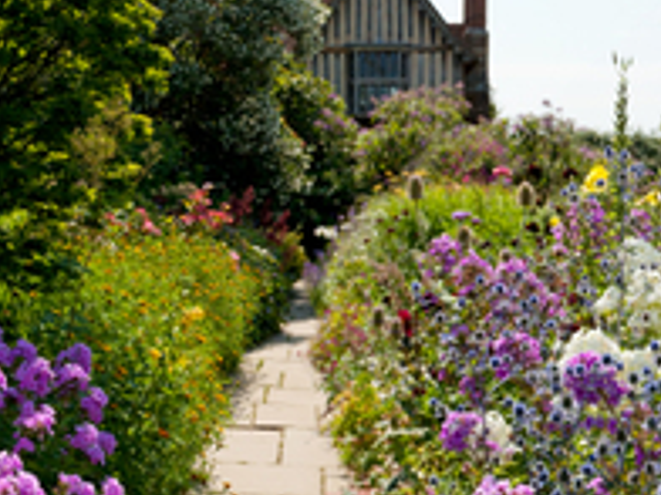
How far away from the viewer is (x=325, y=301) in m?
10.5

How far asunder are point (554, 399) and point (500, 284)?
75.2 inches

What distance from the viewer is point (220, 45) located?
1646cm

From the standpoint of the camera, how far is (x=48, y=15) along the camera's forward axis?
5889 millimetres

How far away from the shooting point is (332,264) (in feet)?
36.9

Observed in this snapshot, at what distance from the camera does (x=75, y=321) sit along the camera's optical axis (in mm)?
5626

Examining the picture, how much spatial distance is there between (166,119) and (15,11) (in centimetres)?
1054

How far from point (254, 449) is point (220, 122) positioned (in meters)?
10.3

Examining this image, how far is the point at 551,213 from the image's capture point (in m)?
7.09

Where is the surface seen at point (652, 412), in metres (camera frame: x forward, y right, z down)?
(3.28, 0.62, 0.32)

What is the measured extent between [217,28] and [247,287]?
7076 mm

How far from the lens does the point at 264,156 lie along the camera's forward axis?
1669 centimetres

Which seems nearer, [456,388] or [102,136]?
[456,388]

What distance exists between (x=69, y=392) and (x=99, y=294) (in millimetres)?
2793

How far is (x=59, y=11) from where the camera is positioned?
5.89m

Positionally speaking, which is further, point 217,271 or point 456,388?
point 217,271

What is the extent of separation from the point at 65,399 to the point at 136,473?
0.63m

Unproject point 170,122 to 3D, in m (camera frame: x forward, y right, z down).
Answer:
(16.17, -1.54, -1.18)

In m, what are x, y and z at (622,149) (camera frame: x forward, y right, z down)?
(7.03, 1.19, -0.40)

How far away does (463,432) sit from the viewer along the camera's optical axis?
369 centimetres
